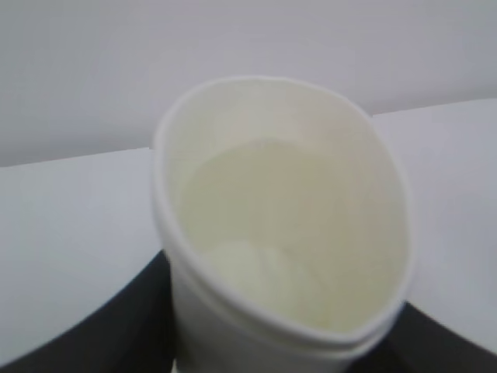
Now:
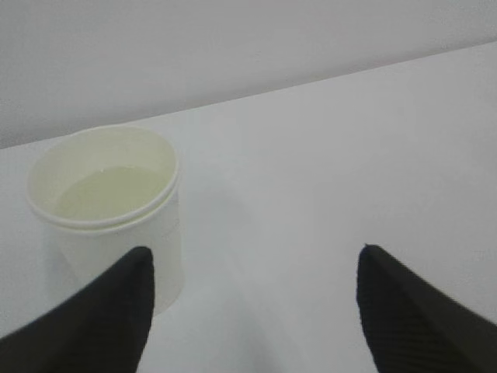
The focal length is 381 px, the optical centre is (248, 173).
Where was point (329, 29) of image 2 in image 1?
[477, 44]
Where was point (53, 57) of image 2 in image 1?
[137, 53]
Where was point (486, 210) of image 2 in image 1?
out of view
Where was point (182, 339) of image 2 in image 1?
out of view
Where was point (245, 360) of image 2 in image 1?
out of view
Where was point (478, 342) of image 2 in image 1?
on the gripper
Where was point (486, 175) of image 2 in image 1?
out of view
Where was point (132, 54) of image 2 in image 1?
[230, 57]
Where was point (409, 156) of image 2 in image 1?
out of view
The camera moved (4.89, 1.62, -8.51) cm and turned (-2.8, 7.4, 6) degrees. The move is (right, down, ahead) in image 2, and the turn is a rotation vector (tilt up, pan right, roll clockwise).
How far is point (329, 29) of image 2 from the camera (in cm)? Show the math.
Same point in image 1: (477, 44)
Lens distortion: small
Without the rotation = (477, 44) rotated by (2.8, -7.4, -6) degrees = (403, 12)
Parallax in x = 403 - 329 = 74 px
Pixels from centre = 403 - 248 = 155 px
Depth = (focal length · move right - pixels from centre · move ahead) / parallax = (381 · 4.89 - 155 · (-8.51)) / 74 = (1863.09 - (-1319.05)) / 74 = 3182.14 / 74 = 43.0 cm
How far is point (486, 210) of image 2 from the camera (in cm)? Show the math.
Same point in image 1: out of view, so can't triangulate
Estimated depth ≈ 27.5 cm
